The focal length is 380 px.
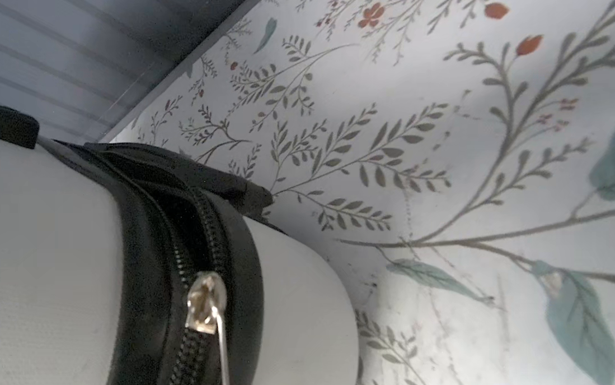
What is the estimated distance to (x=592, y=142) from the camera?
0.155 m

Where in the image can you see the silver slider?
(206, 302)

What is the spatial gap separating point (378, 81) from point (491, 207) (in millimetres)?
86

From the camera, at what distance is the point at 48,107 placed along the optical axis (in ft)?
1.491

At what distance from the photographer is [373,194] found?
0.202m

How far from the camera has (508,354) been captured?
0.500ft

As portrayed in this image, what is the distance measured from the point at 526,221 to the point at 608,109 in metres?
0.043

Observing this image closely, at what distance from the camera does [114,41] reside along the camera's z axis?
37.6 centimetres

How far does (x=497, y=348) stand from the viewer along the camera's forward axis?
0.155 m

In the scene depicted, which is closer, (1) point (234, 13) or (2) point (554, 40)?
(2) point (554, 40)

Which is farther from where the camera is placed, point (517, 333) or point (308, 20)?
point (308, 20)

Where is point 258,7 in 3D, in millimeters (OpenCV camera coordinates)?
(-42, -140, 305)

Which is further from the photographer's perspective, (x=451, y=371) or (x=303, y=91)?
(x=303, y=91)

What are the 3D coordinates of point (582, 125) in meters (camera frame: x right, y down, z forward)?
(0.095, -0.022, 0.158)

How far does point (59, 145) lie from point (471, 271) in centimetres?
16.5

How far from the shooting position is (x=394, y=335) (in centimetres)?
17.7

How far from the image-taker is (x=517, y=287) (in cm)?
15.6

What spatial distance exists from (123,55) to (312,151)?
0.291m
